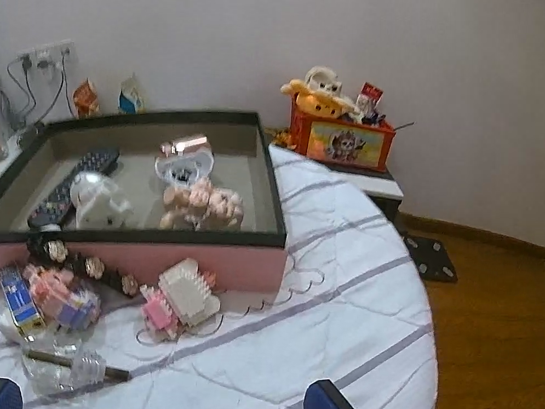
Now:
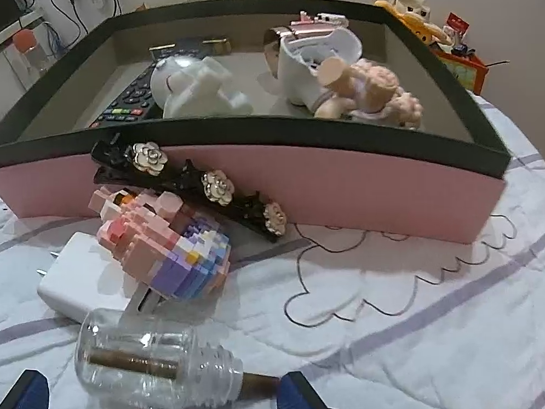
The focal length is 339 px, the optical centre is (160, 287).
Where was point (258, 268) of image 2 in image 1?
[123, 313]
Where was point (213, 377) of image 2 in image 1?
[89, 367]
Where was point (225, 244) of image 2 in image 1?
[97, 297]
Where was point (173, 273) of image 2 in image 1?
[68, 312]
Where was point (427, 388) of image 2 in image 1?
[222, 377]
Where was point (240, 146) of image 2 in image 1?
[111, 244]
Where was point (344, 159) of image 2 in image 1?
[169, 249]
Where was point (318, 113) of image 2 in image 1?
[161, 220]
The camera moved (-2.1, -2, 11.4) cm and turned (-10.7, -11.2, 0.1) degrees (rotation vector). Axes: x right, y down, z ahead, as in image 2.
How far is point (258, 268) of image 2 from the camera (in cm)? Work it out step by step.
Match in image 1: (123, 313)
Lens distortion: small
Corrected for the turn = (123, 313) rotated by (10.7, 11.2, -0.1) degrees = (190, 249)
Disparity in x = 190 - 258 = -68 px
Pixels from centre = 190 - 160 = 30 px
Depth = (focal length * move right - pixels from centre * move ahead) / disparity = (339 * (-2.1) - 30 * 11.4) / (-68) = (-711.9 - 342) / (-68) = -1053.9 / (-68) = 15.5 cm
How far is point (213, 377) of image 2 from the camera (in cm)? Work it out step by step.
Match in image 1: (89, 367)
Lens distortion: small
Corrected for the turn = (89, 367) rotated by (10.7, 11.2, -0.1) degrees = (157, 301)
Disparity in y = 301 - 377 = -76 px
Pixels from centre = 301 - 287 = 14 px
Depth = (focal length * move down - pixels from centre * move ahead) / disparity = (339 * (-2) - 14 * 11.4) / (-76) = (-678 - 159.6) / (-76) = -837.6 / (-76) = 11.0 cm
